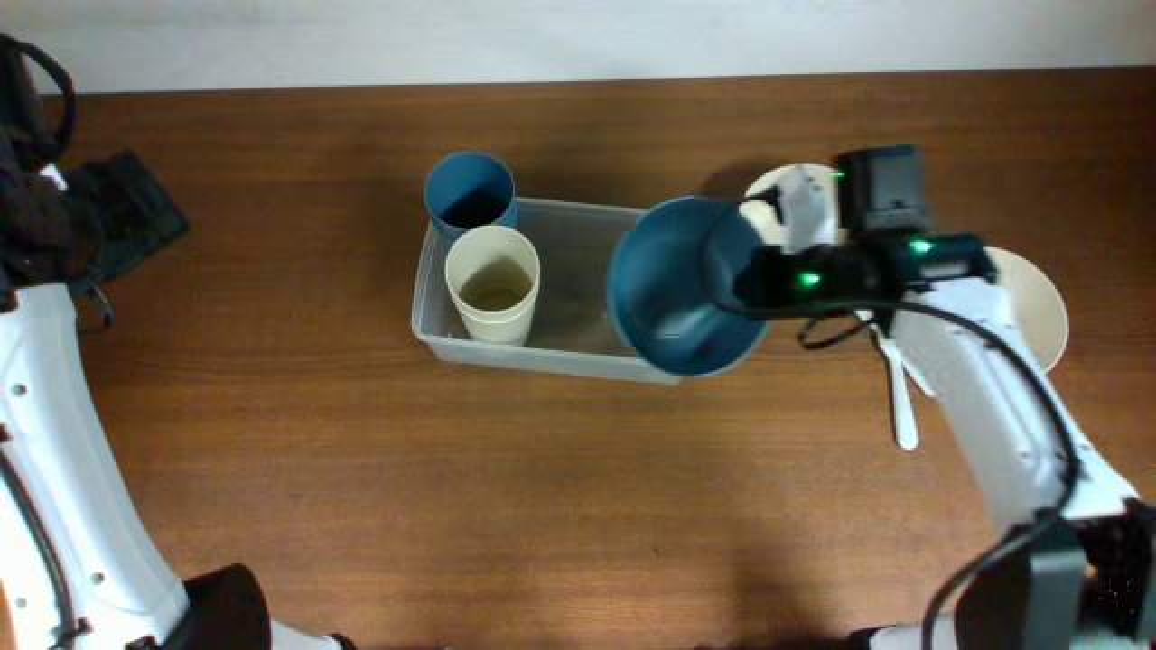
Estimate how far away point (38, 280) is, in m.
0.379
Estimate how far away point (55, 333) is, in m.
0.384
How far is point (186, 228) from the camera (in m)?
0.569
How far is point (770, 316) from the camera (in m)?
0.718
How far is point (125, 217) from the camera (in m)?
0.537
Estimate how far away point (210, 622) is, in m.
0.420
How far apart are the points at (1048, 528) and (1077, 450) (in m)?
0.060
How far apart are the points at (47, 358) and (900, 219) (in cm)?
55.3
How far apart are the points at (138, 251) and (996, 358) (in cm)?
54.9
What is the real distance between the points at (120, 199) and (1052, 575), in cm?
58.8
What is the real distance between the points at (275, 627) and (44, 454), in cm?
26.0
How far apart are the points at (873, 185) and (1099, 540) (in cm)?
29.1
